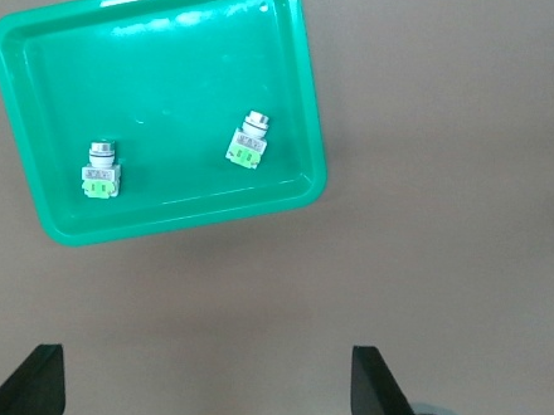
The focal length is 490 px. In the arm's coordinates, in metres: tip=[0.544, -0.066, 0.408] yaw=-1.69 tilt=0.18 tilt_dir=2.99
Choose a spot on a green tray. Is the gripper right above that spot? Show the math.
Green tray: at (156, 69)
Spot straight below the gripper: (232, 137)
Offset right in the image ≈ -0.084 m
Offset up in the image ≈ 0.072 m
Image right, in the arm's axes = (cos(yaw), sin(yaw)) = (cos(-1.69), sin(-1.69)) = (-0.119, -0.993)
Image up, in the arm's axes = (-sin(yaw), cos(yaw)) = (0.993, -0.119)
Move = offset right · image right + offset up · image up = -0.084 · (-0.119, -0.993) + 0.072 · (0.993, -0.119) = (0.081, 0.075) m
Goal = tip + move = (0.544, -0.066) + (0.081, 0.075) = (0.625, 0.009) m
Length of the move = √(0.081² + 0.075²) = 0.110 m
Lined up (within 0.02 m)? 0.110 ≥ 0.02, so no
